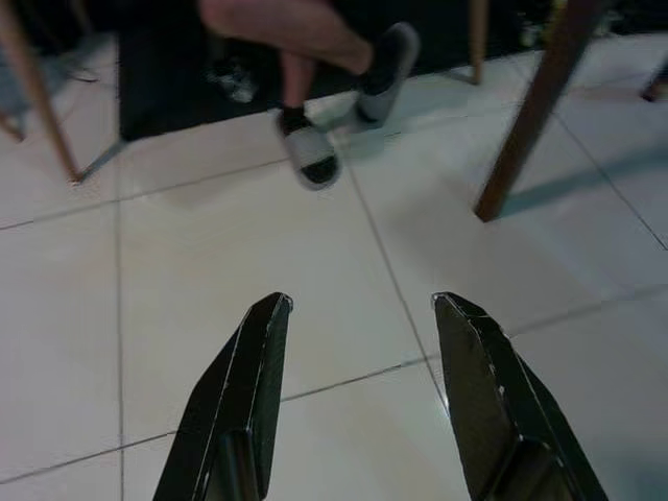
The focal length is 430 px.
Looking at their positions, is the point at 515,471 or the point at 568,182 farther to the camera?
the point at 568,182

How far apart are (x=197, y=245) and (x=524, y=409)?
3.199ft

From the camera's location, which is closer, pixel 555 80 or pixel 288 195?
pixel 555 80

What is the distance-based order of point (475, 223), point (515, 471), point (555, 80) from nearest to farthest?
1. point (515, 471)
2. point (555, 80)
3. point (475, 223)

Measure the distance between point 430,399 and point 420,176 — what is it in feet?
1.715

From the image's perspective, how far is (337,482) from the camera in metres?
0.733

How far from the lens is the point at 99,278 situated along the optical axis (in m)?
0.958

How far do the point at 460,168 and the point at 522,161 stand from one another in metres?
0.249

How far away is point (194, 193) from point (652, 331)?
3.451ft

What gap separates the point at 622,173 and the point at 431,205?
474mm

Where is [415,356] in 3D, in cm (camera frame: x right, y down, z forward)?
(15.4, 20.7, 83.4)

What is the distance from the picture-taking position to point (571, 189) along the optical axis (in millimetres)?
1010

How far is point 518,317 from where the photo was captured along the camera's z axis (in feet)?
2.845

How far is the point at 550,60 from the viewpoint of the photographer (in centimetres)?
64.7

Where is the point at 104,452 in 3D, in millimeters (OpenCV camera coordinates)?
(-429, 373, 786)

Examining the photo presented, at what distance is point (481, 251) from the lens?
94.0 cm

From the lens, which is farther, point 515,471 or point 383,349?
point 383,349

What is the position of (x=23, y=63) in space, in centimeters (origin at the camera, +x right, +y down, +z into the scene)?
(-63.8, -38.2, 86.8)

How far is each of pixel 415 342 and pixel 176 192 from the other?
68.1cm

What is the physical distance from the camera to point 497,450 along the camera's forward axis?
7.3cm

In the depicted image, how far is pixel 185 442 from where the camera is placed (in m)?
0.066

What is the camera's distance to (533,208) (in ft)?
3.244

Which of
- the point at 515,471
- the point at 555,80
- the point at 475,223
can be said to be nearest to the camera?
the point at 515,471
